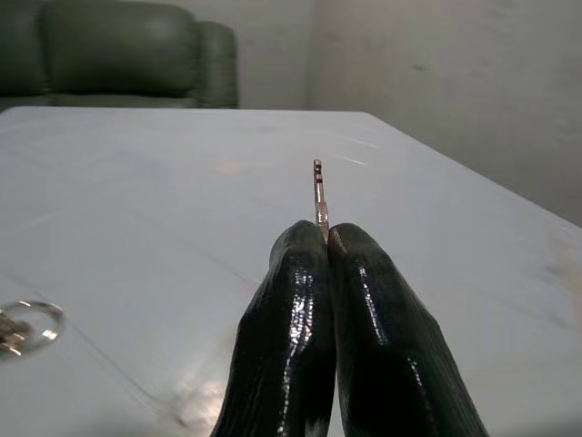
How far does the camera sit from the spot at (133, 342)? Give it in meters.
roughly 0.218 meters

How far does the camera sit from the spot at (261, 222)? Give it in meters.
roughly 0.363 meters

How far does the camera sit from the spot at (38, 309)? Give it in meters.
roughly 0.235 meters

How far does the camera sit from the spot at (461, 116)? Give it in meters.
roughly 0.834 meters

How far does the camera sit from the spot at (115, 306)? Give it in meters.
roughly 0.244 meters

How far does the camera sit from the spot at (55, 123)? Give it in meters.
roughly 0.812 meters

